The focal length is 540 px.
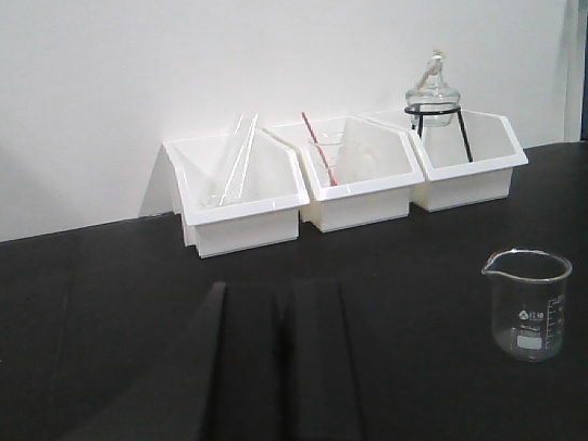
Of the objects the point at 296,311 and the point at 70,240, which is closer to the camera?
the point at 296,311

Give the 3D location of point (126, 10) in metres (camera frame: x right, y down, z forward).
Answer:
(-0.234, -0.294, 0.729)

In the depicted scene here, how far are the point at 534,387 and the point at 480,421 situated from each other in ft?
0.188

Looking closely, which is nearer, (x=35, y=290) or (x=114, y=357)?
(x=114, y=357)

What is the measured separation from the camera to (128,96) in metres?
0.766

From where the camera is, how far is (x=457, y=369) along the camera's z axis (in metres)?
0.427

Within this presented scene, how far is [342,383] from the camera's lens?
0.279ft

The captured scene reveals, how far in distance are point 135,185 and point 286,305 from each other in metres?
0.748

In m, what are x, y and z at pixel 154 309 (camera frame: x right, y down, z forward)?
(-0.143, 0.090, 0.555)

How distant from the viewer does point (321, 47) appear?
83.6cm

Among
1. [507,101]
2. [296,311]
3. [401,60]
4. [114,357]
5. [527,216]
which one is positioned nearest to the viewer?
[296,311]

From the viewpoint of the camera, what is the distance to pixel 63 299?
58.8cm

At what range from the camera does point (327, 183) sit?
31.37 inches

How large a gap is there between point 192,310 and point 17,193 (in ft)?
1.256

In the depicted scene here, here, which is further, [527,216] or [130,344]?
[527,216]

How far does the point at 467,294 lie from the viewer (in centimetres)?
53.2

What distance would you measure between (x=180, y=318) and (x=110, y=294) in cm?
10.9

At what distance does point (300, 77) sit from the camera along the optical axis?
0.841 meters

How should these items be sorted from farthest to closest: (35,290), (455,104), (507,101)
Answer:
(507,101), (455,104), (35,290)

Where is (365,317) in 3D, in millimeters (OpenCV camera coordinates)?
(66, 90, 508)

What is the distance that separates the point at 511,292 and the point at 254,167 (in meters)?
0.462

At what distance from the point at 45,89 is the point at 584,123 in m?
0.939

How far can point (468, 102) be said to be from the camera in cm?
95.6
